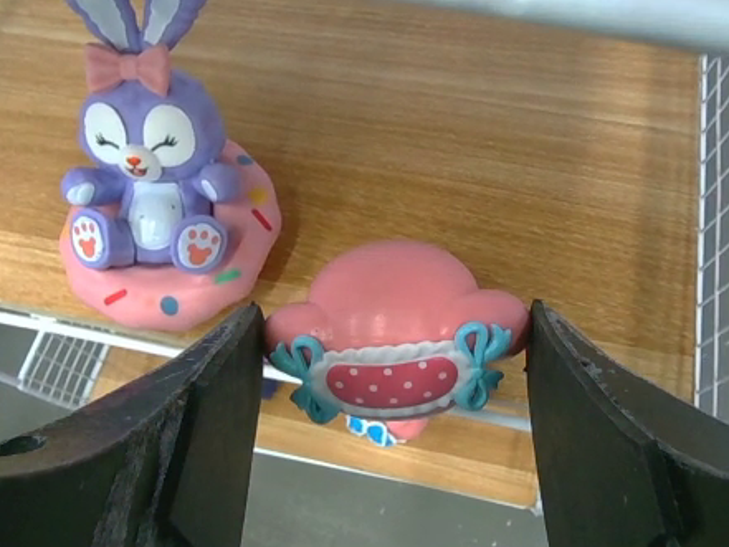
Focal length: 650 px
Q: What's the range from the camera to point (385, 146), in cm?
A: 21 cm from the camera.
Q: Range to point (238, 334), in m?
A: About 0.13 m.
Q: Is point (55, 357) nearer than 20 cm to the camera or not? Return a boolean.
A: false
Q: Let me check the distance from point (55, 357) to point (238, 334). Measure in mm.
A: It's about 317 mm.
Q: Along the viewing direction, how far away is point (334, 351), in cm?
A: 13 cm.
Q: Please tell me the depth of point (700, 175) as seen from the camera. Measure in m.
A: Its depth is about 0.20 m.
